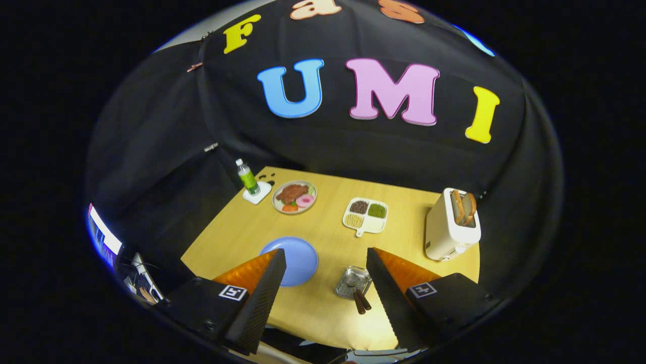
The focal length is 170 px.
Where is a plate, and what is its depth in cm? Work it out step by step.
Location: (276, 202)
Edge pixels: (273, 204), (316, 190)
Span in the image = √((316 - 273)² + (204 - 190)²) = 45 px
True span ≈ 20.1 cm
Depth = focal length · true span / span in the image = 170 · 20.1 / 45 = 75.9 cm
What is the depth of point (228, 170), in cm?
101.9
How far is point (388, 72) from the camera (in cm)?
40.5
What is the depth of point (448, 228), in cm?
33.2
